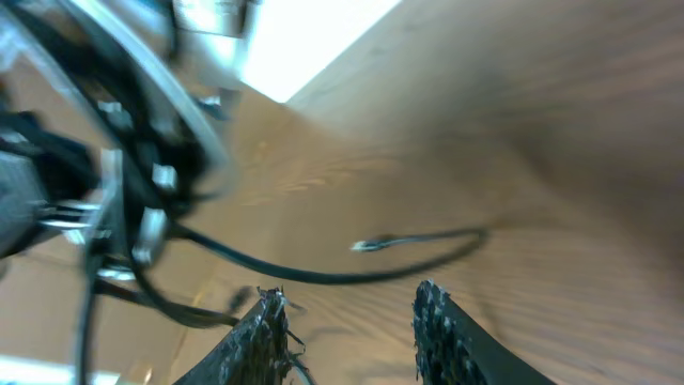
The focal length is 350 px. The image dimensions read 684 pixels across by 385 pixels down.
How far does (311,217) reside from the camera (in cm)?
51.4

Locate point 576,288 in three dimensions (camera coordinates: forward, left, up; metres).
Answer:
(0.184, -0.128, -0.052)

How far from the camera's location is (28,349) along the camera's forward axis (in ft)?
2.346

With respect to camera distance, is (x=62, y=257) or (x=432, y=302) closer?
(x=432, y=302)

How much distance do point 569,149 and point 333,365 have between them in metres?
0.267

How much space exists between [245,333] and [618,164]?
0.218 meters

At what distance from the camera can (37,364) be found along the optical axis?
0.721m

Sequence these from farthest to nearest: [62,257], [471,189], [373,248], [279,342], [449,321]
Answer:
[62,257]
[373,248]
[471,189]
[279,342]
[449,321]

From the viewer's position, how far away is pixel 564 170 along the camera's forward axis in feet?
0.714

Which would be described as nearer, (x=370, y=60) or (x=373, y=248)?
(x=373, y=248)

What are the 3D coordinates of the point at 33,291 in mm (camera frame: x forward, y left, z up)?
(727, 646, -213)

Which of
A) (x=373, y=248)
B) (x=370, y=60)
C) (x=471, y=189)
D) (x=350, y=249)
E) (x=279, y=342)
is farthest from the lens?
(x=370, y=60)

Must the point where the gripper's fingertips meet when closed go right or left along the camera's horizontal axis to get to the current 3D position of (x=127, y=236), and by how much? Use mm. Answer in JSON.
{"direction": "left", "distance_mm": 62}

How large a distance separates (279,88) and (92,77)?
946 mm

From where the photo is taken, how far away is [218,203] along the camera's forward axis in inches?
36.99

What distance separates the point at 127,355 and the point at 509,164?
919 millimetres

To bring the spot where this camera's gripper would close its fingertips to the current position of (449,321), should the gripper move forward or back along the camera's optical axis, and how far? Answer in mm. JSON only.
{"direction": "back", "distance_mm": 23}

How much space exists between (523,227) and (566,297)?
5.2 cm

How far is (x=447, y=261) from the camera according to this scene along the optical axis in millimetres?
267

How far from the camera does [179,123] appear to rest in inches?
3.66

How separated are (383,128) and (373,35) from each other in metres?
0.268

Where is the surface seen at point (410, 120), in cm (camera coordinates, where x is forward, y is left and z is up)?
(39.5, -8.2, 8.0)

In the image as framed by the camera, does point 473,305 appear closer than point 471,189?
Yes

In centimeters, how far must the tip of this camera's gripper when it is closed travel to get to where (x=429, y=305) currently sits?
2.6

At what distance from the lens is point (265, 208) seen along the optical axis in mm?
732

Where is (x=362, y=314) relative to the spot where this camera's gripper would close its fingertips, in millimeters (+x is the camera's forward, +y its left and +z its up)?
(229, -23, -81)

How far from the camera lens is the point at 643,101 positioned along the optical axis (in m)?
0.196
